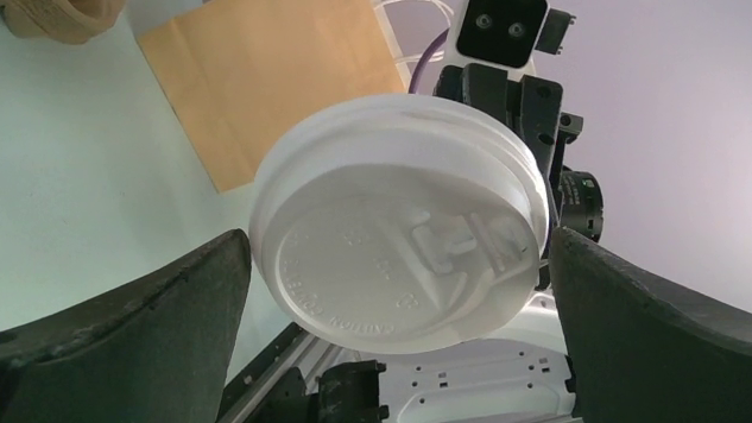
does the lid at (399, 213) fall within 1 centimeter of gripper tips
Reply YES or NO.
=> NO.
